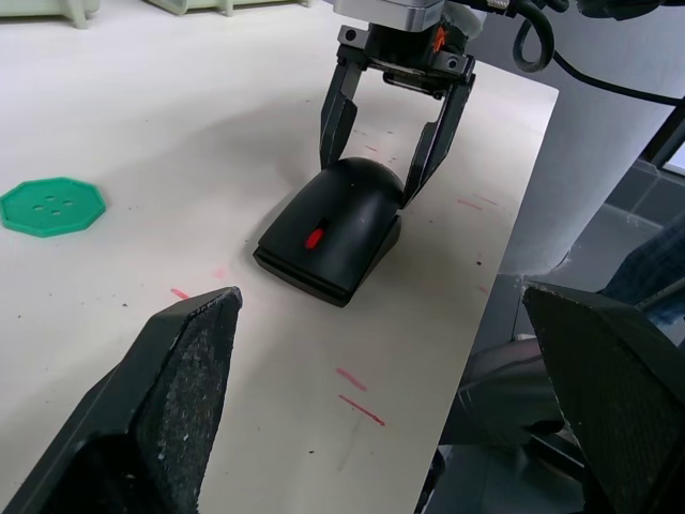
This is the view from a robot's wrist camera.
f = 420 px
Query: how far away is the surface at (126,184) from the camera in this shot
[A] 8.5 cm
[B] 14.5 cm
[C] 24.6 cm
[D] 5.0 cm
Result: C
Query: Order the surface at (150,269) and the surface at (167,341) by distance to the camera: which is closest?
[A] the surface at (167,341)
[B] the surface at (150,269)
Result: A
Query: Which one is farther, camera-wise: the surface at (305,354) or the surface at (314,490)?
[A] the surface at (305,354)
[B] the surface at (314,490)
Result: A
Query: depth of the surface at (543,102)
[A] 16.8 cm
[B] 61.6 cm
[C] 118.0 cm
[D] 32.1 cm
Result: B
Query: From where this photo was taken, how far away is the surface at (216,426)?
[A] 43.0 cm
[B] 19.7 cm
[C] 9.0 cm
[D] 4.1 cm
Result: C
